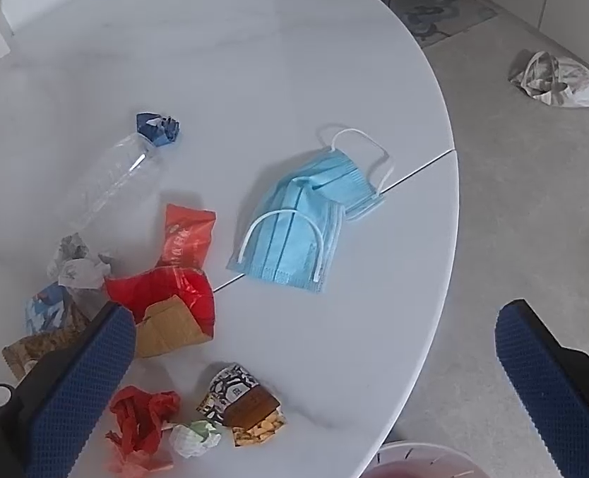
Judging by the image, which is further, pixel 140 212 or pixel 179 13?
pixel 179 13

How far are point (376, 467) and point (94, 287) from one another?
1.673 feet

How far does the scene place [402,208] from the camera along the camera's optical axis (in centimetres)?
40.4

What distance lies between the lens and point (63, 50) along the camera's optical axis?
0.65 metres

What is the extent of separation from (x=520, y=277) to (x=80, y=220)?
42.93 inches

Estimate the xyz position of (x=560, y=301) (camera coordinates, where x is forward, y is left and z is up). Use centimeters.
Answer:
(104.1, -73.1, -19.6)

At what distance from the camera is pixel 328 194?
0.38 meters

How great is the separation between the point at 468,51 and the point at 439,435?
1462mm

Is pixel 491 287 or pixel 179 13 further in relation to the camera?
pixel 491 287

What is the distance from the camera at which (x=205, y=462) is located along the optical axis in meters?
0.31

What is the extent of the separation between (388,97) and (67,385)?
471mm

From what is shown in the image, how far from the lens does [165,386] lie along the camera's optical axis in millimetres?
349

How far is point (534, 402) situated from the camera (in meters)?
0.08

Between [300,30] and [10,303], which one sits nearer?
[10,303]

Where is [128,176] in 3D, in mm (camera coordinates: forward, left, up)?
(472, 191, 68)

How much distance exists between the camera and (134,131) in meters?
0.51

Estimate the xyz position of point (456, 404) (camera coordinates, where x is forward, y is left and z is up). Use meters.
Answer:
(0.968, -0.390, -0.419)

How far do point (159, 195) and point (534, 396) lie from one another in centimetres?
42.5

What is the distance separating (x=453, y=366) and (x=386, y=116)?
78.0cm

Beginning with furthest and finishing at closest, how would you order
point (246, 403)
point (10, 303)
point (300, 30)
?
point (300, 30) > point (10, 303) > point (246, 403)

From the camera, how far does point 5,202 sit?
0.48 m

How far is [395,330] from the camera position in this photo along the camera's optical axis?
0.35 m

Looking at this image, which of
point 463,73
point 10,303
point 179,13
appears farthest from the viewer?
point 463,73
